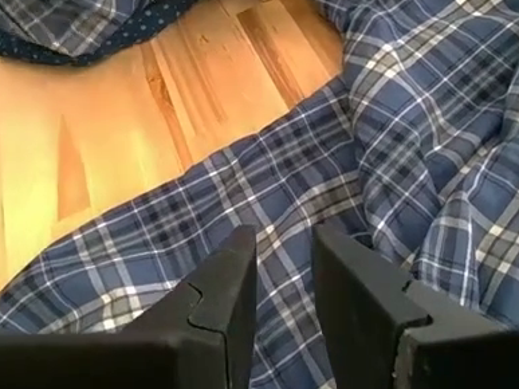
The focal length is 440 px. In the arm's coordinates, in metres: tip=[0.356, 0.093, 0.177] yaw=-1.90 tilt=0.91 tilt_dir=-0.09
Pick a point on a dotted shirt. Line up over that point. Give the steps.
Dotted shirt: pixel (122, 39)
Going straight down, the gripper lands at: (351, 344)
Error right in the image: about -0.190 m
Error up in the image: about 0.291 m
Image right, in the arm's axes = (cos(yaw), sin(yaw)) = (cos(-1.90), sin(-1.90)) = (-0.323, -0.946)
Image up, in the arm's axes = (-sin(yaw), cos(yaw)) = (0.946, -0.323)
Move = error right * image right + error up * image up = -0.190 * (-0.323, -0.946) + 0.291 * (0.946, -0.323) = (0.337, 0.086) m
Goal = tip + move = (0.356, 0.093) + (0.337, 0.086) = (0.693, 0.179) m
Distance to move = sqrt(0.337^2 + 0.086^2) = 0.348 m
Already lined up (within 0.02 m)? 0.348 >= 0.02, so no
